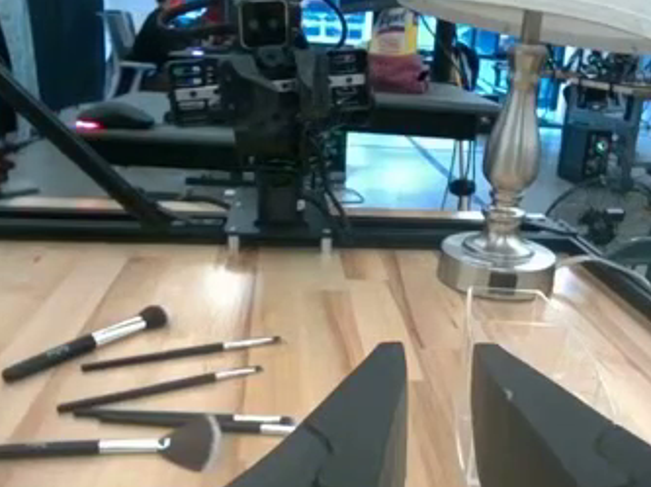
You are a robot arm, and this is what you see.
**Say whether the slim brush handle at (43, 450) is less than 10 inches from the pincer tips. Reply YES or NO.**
NO.

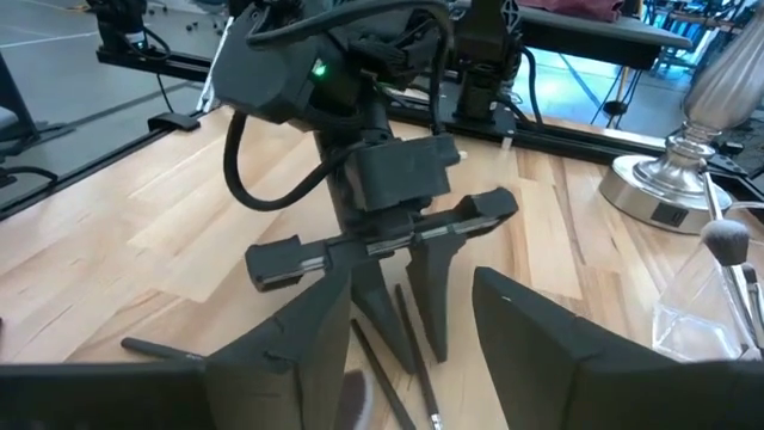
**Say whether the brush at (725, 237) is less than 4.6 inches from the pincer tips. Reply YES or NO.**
NO.

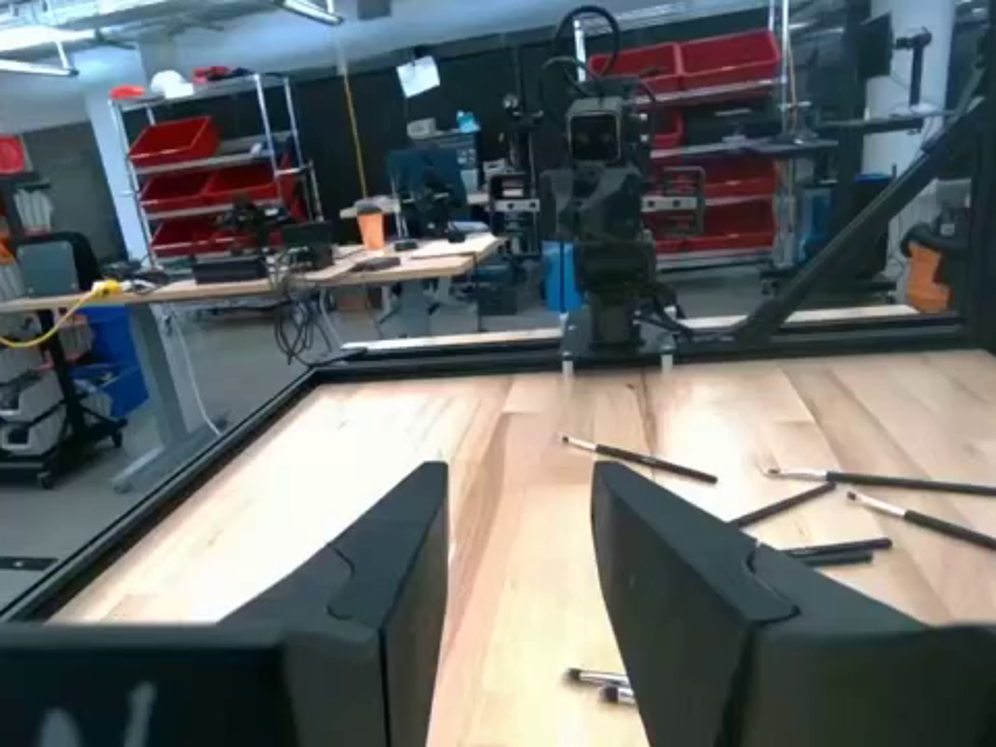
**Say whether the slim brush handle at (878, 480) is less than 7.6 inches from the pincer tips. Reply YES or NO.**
NO.

